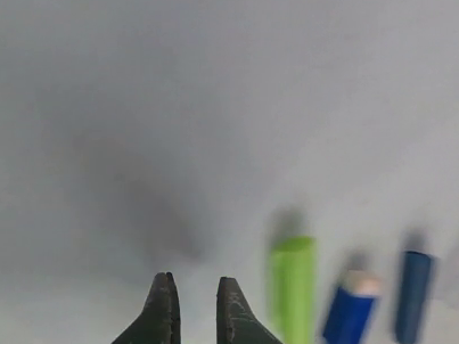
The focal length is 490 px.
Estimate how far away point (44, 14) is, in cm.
11.6
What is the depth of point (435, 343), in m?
0.226
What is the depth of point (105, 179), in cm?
13.6
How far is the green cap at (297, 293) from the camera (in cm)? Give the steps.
True span ≈ 1.5 cm
Edges: (270, 293), (313, 293)
Span in pixels = 313 − 270 = 43 px
Depth = focal length × true span / span in pixels = 490 × 1.5 / 43 = 17.1 cm
